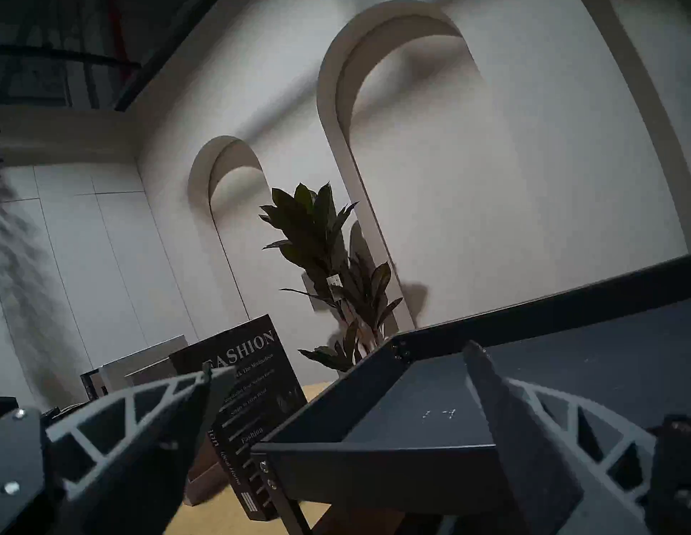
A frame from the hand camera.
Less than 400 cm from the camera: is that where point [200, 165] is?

Yes.

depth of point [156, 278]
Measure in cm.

258.3

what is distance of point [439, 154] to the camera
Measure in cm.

172.4

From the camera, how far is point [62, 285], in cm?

203.3

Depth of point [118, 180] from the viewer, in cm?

254.4

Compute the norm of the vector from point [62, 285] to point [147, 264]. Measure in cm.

62.9

